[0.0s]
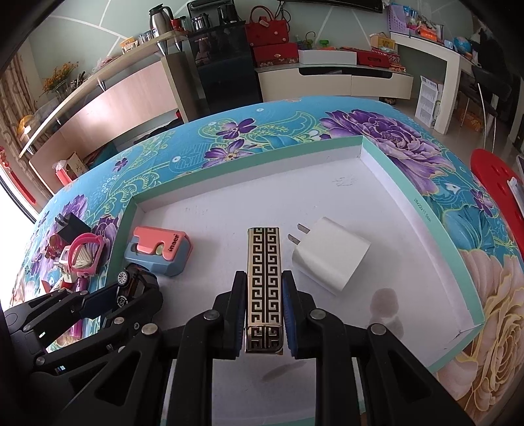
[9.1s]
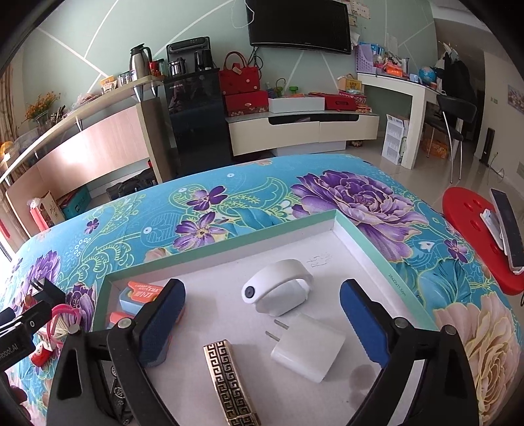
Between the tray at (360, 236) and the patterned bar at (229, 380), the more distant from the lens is the tray.
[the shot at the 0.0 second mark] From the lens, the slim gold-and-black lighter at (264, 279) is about one hundred eleven millimetres away.
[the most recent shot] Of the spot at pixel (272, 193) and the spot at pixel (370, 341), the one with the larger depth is the spot at pixel (272, 193).
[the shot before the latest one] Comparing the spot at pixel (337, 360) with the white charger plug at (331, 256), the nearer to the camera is the spot at pixel (337, 360).
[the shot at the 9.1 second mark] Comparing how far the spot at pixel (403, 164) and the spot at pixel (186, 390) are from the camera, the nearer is the spot at pixel (186, 390).
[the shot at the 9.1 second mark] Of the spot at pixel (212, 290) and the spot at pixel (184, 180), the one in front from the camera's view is the spot at pixel (212, 290).
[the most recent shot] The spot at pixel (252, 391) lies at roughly one hundred fifteen millimetres from the camera.
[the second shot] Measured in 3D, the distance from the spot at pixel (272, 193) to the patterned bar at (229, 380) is two hundred fifty-eight millimetres.
